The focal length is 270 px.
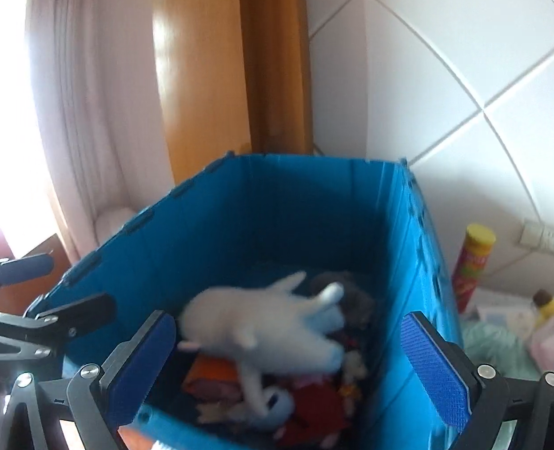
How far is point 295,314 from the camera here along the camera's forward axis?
366 millimetres

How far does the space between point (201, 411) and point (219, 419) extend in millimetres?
39

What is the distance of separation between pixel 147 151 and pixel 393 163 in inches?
38.89

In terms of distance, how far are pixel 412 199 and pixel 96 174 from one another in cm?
129.2

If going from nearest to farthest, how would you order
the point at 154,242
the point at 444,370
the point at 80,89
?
the point at 444,370, the point at 154,242, the point at 80,89

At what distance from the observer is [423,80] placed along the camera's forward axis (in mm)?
515

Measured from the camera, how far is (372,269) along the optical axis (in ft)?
2.17

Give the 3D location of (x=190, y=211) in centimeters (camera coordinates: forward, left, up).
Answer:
(48.0, 15.7, 2.5)

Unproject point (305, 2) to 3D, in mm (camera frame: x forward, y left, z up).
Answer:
(490, -61, 532)

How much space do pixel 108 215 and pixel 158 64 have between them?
2.482 ft

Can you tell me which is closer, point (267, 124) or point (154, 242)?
point (154, 242)

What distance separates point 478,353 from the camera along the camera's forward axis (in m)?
0.33

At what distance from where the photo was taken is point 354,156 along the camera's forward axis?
69.2 centimetres

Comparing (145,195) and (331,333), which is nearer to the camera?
(331,333)

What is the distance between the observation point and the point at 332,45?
0.57 meters

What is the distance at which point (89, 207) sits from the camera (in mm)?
1019

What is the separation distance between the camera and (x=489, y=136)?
19.37 inches

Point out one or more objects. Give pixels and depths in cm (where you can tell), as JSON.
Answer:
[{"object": "big white plush toy", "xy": [268, 325], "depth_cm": 34.6}, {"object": "deep blue plastic bin", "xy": [410, 267]}, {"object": "yellow-capped tube can", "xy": [474, 267], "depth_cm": 45.0}]
